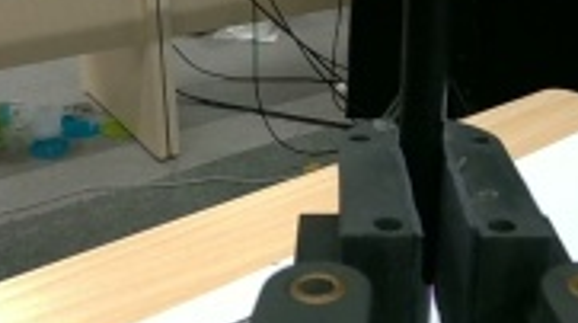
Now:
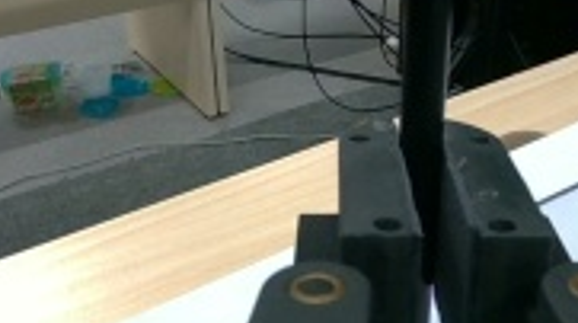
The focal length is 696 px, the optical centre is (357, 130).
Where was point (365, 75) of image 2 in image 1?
[315, 119]
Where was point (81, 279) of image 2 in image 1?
[16, 321]
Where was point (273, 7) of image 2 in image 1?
[225, 51]
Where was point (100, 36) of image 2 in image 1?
[52, 77]
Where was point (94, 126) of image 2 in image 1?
[42, 167]
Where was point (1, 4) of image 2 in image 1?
out of view
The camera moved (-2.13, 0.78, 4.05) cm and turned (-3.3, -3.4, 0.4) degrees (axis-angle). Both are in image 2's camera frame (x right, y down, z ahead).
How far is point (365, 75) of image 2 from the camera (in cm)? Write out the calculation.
Match in image 1: (315, 119)
Lens distortion: small
With the camera's turn undone = (315, 119) rotated by (3.3, 3.4, -0.4) degrees = (356, 79)
Parallax in x = 356 - 365 = -9 px, too small to triangulate
Depth by eye ≈ 195.2 cm
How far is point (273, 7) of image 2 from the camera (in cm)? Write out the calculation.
Match in image 1: (225, 51)
Lens distortion: small
With the camera's turn undone = (225, 51) rotated by (3.3, 3.4, -0.4) degrees = (266, 12)
Parallax in x = 266 - 273 = -7 px, too small to triangulate
Depth by eye ≈ 235.8 cm
